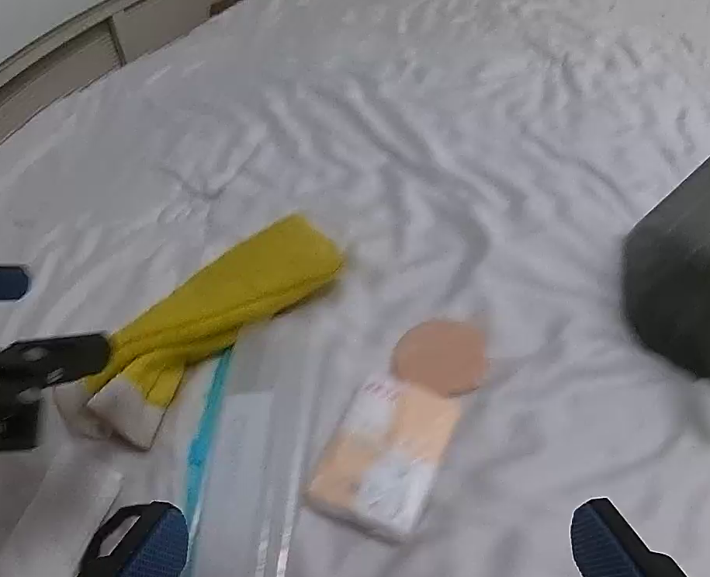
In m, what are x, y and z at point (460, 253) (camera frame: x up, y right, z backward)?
(0.019, 0.056, -0.252)

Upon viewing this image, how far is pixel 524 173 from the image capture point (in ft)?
0.976

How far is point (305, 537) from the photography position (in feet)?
0.527

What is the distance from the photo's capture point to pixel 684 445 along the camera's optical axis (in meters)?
0.164

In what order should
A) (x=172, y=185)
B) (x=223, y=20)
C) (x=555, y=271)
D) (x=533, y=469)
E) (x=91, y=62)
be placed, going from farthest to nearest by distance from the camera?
(x=91, y=62) > (x=223, y=20) > (x=172, y=185) > (x=555, y=271) > (x=533, y=469)

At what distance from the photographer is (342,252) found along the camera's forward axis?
25.9 centimetres

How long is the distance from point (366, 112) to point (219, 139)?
118 millimetres

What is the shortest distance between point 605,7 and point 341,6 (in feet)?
1.652

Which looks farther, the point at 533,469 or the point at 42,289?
the point at 42,289

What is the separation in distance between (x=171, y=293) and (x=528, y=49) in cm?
47.8

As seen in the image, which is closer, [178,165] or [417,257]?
[417,257]

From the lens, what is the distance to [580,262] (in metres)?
0.242

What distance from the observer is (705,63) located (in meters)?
0.537

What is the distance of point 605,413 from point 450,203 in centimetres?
15.3

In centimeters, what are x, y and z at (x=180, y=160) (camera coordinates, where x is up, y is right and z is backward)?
(10.4, -13.6, -34.9)

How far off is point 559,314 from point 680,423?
0.080 m

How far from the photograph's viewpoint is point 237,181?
1.043 feet

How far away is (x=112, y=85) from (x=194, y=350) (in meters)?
0.474

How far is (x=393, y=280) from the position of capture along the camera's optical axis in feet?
0.797

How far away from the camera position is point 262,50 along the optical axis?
516 millimetres

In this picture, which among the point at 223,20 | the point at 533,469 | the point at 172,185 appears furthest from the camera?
the point at 223,20

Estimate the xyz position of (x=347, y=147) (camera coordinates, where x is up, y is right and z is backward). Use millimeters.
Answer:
(102, -6, -333)

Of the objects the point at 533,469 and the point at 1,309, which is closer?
the point at 533,469
